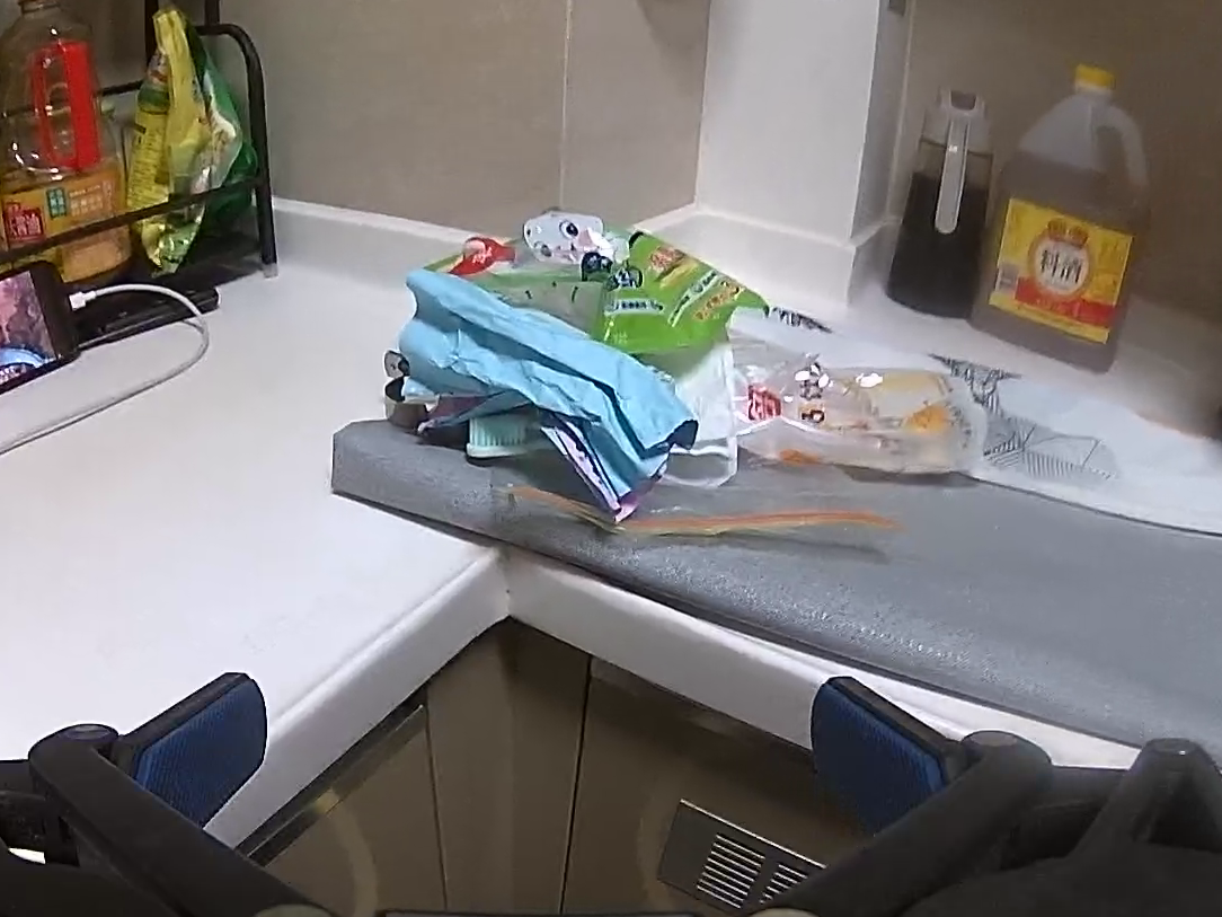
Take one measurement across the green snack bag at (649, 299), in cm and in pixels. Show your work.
Actual size ≈ 6.6 cm
Endpoints: (605, 275), (721, 338)
Apparent size = √((721 - 605)² + (338 - 275)²) = 132 px
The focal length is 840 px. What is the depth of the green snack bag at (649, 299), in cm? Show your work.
Distance = focal length × actual size / apparent size = 840 × 6.6 / 132 = 42.0 cm
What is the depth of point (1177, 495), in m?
0.41
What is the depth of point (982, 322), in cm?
66.9
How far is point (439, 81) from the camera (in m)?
0.56
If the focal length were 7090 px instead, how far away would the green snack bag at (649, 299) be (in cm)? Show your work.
Distance = focal length × actual size / apparent size = 7090 × 6.6 / 132 = 354.5 cm
